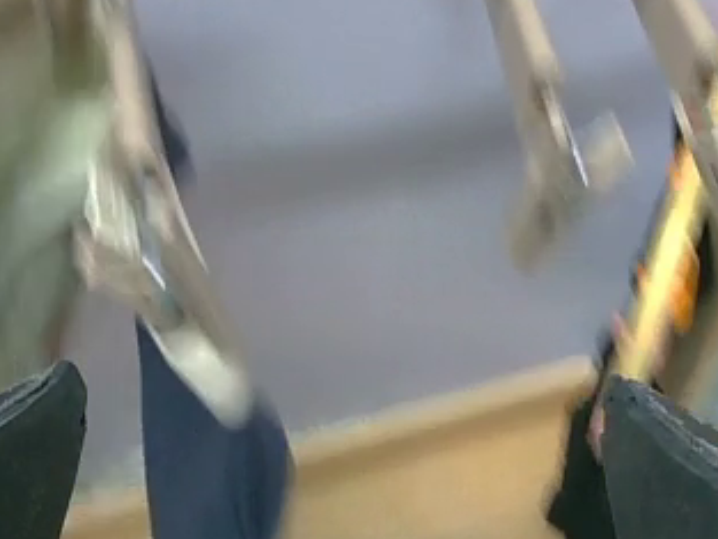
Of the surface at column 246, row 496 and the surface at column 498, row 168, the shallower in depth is the surface at column 246, row 496.
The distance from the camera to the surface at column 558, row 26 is 602 millimeters.
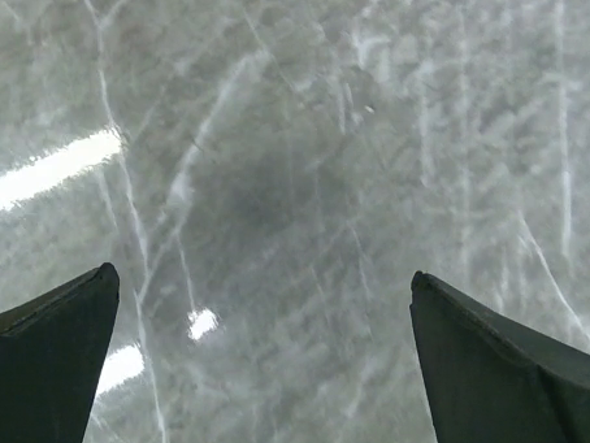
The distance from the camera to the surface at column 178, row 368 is 287 millimeters.
